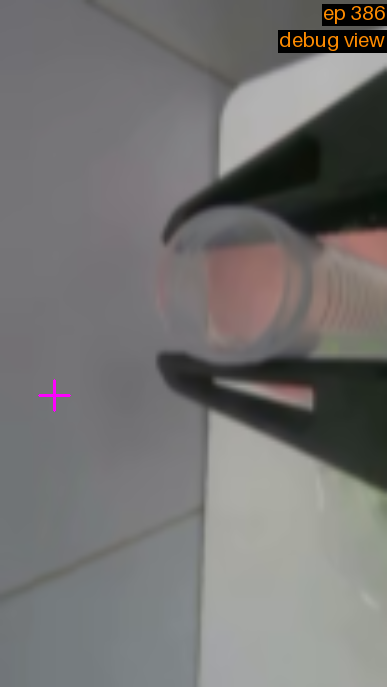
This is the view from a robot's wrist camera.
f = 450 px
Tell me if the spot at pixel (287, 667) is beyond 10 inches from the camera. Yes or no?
Yes.
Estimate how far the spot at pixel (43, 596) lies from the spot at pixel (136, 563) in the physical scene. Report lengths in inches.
3.3
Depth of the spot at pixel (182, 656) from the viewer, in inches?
16.6
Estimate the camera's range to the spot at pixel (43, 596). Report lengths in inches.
12.2
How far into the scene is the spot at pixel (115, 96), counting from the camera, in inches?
12.7
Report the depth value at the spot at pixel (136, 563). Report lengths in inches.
14.5
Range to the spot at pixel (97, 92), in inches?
12.2
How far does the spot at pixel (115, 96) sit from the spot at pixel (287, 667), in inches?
18.5
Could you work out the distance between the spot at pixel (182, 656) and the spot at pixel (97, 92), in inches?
19.4
